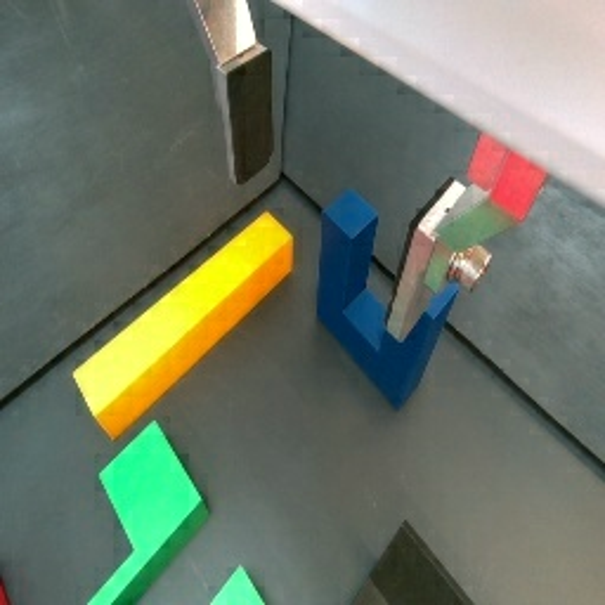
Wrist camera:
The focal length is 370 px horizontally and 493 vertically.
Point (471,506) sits 275 millimetres from the camera.
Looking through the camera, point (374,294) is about 368 millimetres away.
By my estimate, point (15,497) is 273 millimetres from the camera.
